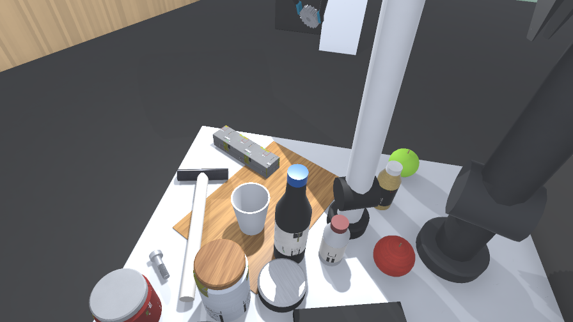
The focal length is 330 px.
Query: I'd like the distance from the camera to the jar seen at (222,279).
A. 815 millimetres
B. 2733 millimetres
C. 1492 millimetres
D. 445 millimetres
Result: D.
Query: Camera distance of the cup seen at (251,202)?
A. 659 millimetres
B. 157 millimetres
C. 76 millimetres
D. 321 millimetres
Result: A.
Query: Quick one: depth of the bottle seen at (293,216)?
A. 63 millimetres
B. 503 millimetres
C. 252 millimetres
D. 126 millimetres
Result: B.
Query: The spot at (196,186) and the spot at (61,94): which is further from the camera?
A. the spot at (61,94)
B. the spot at (196,186)
Result: A.
Query: Estimate depth: the hammer seen at (196,222).
A. 637 millimetres
B. 416 millimetres
Result: A.
Query: The spot at (143,289) is how far from the bottle seen at (293,216)?
A. 56 millimetres
B. 27 millimetres
C. 117 millimetres
D. 242 millimetres
Result: D.
